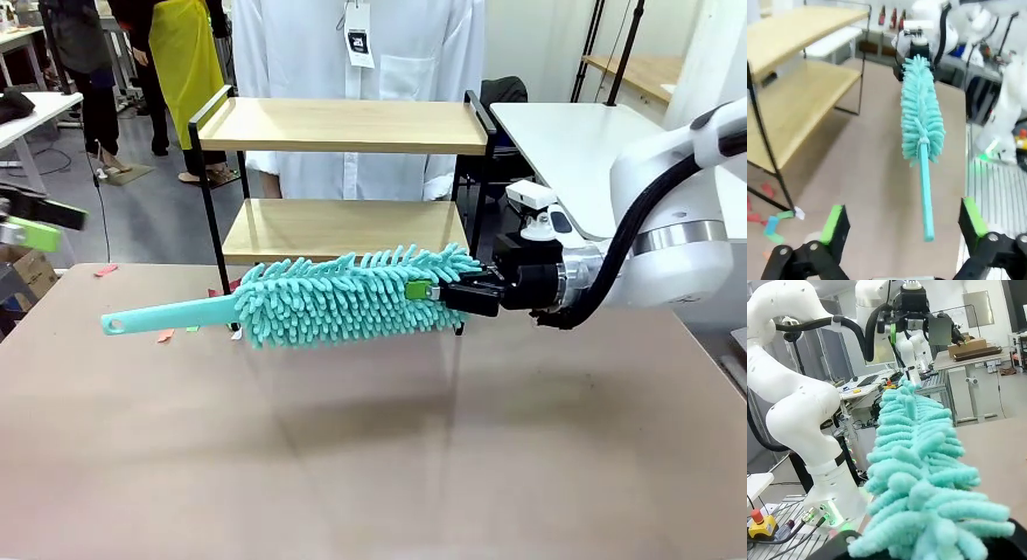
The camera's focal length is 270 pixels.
Give me the depth of the spot at pixel (830, 284). (Unit: centimetres)
=> roughly 486cm
How far off is the spot at pixel (779, 289) from whoever took this picture? (Unit: centimetres)
=> roughly 61cm
Where along the depth axis is the spot at pixel (754, 403), counting from the camera? (Unit: centimetres)
=> roughly 349cm
Estimate the distance between the camera and the spot at pixel (767, 555). (Unit: centimetres)
=> roughly 67cm
What's the depth of the spot at pixel (839, 342) in this frame? (Unit: centimetres)
=> roughly 602cm
Estimate the true distance between the spot at pixel (839, 342) and the spot at pixel (779, 289). (Unit: centimetres)
=> roughly 566cm
If you measured straight from the spot at pixel (767, 555) to the spot at pixel (830, 284) with a ruler, what would you get? (Unit: centimetres)
=> roughly 529cm
